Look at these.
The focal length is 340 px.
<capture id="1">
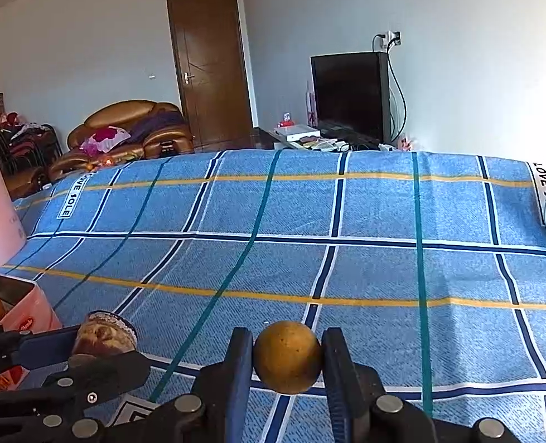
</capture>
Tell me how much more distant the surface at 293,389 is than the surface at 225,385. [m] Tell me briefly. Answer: Around 0.024 metres, I think.
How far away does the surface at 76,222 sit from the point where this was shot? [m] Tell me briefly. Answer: 0.424 metres from the camera.
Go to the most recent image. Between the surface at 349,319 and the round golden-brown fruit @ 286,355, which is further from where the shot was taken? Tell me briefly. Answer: the surface at 349,319
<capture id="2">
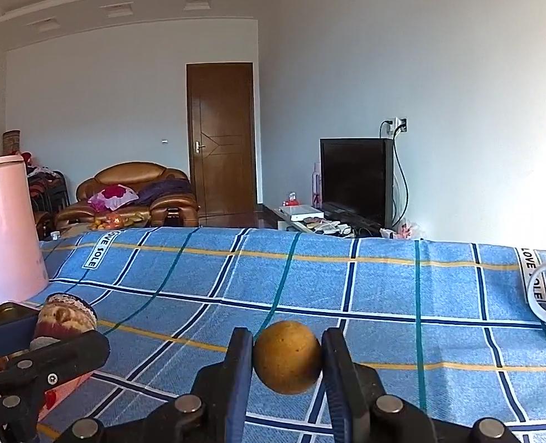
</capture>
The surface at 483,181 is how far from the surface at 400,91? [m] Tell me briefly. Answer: Somewhere around 0.701 metres.
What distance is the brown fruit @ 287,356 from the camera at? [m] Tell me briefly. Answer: Approximately 0.106 metres.
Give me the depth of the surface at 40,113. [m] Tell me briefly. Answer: 3.551 metres from the camera.
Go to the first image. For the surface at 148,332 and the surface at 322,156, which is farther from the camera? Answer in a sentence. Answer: I think the surface at 322,156.
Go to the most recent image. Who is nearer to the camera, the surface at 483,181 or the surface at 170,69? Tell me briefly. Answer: Should be the surface at 483,181.
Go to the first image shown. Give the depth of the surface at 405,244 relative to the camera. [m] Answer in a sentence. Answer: That's 0.290 metres.
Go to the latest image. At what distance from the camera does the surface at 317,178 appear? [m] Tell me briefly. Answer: Roughly 2.535 metres.
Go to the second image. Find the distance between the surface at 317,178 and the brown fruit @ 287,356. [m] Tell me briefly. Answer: Estimated: 2.478 metres.
